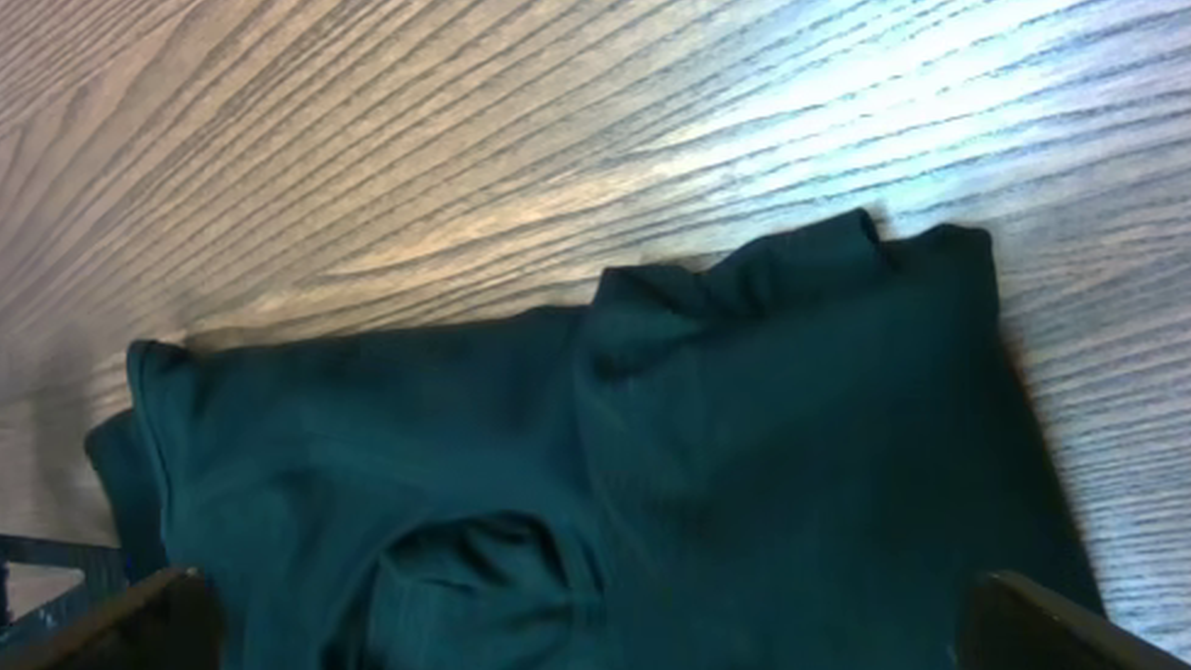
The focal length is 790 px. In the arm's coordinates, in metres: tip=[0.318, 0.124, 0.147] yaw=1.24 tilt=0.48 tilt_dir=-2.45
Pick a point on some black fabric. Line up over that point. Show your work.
Black fabric: pixel (656, 503)
Spot straight below the gripper: (784, 371)
Offset right in the image ~ -0.033 m
Offset up in the image ~ -0.041 m
Image right, in the arm's axes = (cos(yaw), sin(yaw)) = (cos(1.24), sin(1.24)) = (0.325, 0.946)
Image up, in the arm's axes = (-sin(yaw), cos(yaw)) = (-0.946, 0.325)
Move = offset right * image right + offset up * image up = -0.033 * (0.325, 0.946) + (-0.041) * (-0.946, 0.325) = (0.028, -0.045) m
Target = tip + move = (0.318, 0.124) + (0.028, -0.045) = (0.346, 0.079) m
Distance to move = sqrt(0.028**2 + (-0.045)**2) = 0.053 m
Lined up before moving (within 0.02 m)? 0.053 >= 0.02, so no
